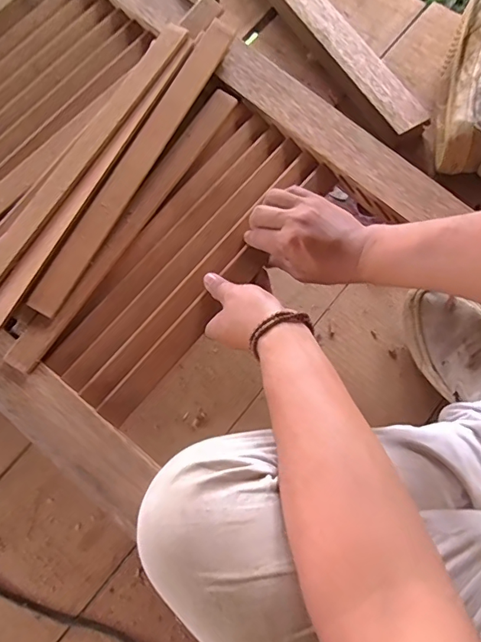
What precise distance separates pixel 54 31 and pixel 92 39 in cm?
5.0

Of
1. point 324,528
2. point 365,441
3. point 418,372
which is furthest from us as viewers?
point 418,372

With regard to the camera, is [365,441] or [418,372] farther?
[418,372]

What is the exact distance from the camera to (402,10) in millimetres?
779

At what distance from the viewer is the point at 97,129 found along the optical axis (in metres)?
0.511

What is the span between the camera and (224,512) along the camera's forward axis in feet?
1.096

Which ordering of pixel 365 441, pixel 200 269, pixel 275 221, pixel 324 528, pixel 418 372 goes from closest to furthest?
pixel 324 528
pixel 365 441
pixel 275 221
pixel 200 269
pixel 418 372

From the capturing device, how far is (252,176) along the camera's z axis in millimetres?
542

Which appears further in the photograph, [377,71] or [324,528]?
[377,71]

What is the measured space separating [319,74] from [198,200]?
0.371 meters

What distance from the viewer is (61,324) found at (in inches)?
18.89

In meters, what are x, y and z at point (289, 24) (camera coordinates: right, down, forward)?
(0.081, -0.494, 0.768)

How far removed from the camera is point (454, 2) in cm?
186.6

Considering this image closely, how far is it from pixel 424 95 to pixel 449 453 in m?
0.579

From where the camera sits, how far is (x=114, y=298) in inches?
20.26

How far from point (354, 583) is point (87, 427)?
296 millimetres

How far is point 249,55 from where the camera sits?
560 millimetres

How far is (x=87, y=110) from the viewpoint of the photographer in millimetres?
538

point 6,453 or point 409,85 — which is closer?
point 6,453

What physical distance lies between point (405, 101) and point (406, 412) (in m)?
0.459

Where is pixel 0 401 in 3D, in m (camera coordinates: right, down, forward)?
(-0.241, 0.081, 0.463)

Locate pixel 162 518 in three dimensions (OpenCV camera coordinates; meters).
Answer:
(-0.056, 0.142, 0.331)

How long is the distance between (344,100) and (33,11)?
0.451 metres
